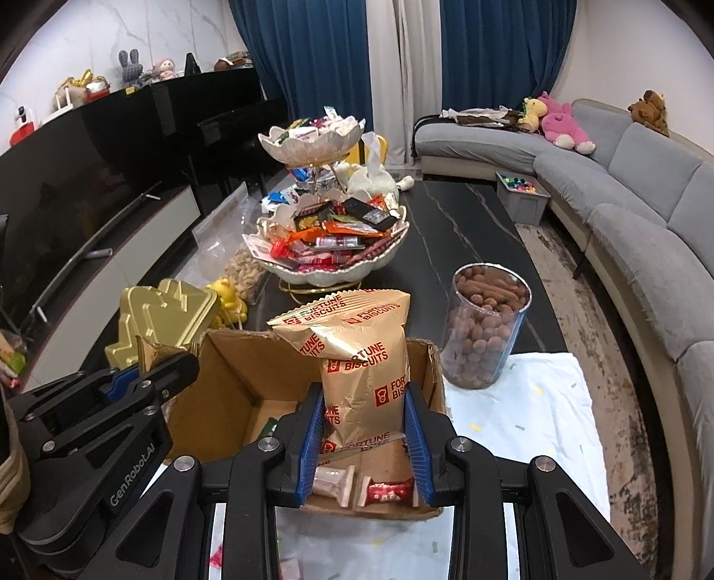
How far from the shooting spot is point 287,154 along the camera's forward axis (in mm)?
447

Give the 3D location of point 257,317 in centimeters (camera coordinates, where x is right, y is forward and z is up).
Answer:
(-18.6, 51.0, -5.0)

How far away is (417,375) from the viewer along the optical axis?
27.5 centimetres

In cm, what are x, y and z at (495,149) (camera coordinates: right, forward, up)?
(82.4, 145.3, 86.8)

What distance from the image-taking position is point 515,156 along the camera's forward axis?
1.428 m

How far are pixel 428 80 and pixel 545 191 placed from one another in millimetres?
1423

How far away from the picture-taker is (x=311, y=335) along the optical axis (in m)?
0.107

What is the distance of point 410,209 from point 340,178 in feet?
0.751

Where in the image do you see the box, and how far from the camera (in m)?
[234, 369], 0.317 m

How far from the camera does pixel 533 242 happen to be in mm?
1315

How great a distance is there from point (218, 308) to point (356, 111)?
2.293 meters

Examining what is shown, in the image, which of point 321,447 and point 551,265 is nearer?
point 321,447

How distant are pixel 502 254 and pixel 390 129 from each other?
201.5 centimetres

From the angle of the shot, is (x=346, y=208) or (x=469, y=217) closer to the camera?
(x=346, y=208)

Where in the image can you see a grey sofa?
[640, 234]

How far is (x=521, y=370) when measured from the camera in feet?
1.184

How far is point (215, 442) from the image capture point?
0.864 ft

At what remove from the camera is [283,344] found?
0.884ft

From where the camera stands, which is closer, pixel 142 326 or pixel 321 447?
pixel 321 447
